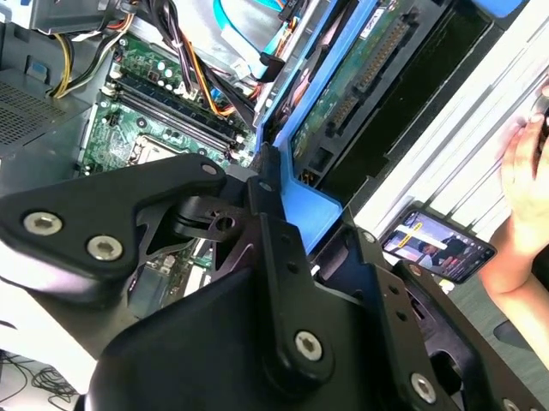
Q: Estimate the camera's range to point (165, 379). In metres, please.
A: 0.054m
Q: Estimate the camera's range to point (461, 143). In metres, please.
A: 0.412m
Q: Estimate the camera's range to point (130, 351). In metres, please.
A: 0.055m
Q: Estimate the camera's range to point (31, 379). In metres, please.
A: 1.938m
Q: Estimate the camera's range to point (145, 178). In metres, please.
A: 0.089m
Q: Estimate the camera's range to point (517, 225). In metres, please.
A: 0.457m
